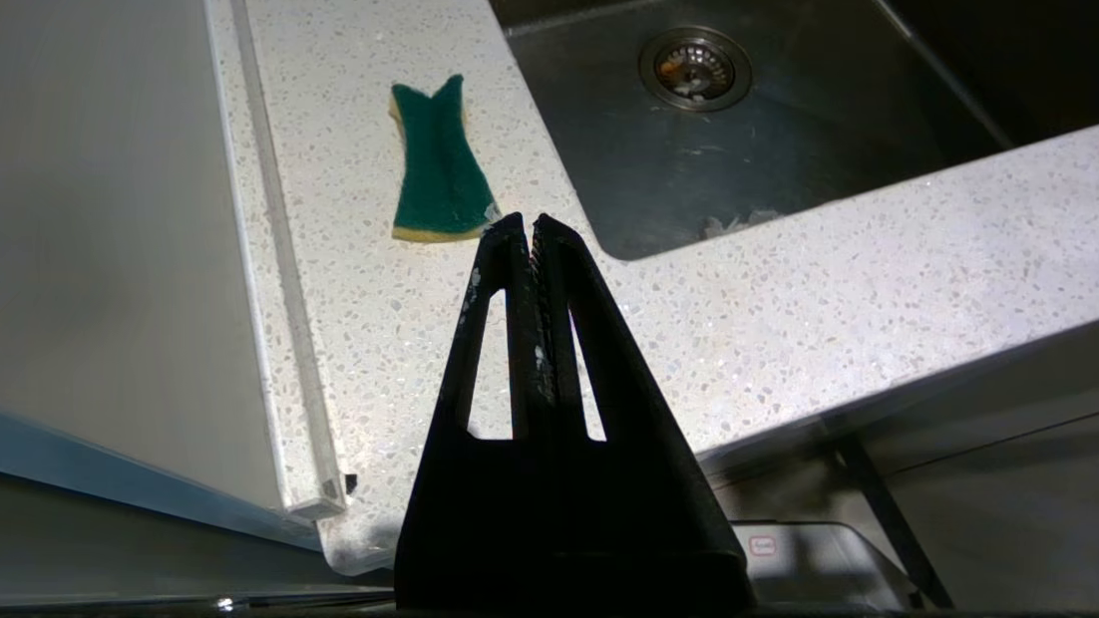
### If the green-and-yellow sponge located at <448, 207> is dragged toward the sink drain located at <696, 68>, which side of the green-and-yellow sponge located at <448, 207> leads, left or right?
right

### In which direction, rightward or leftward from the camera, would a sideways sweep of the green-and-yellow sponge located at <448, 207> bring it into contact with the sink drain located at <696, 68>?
rightward

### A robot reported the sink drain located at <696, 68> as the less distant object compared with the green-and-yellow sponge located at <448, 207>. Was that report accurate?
no

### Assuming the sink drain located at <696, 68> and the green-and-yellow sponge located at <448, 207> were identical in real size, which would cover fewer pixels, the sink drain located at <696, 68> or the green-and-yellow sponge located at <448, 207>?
the sink drain

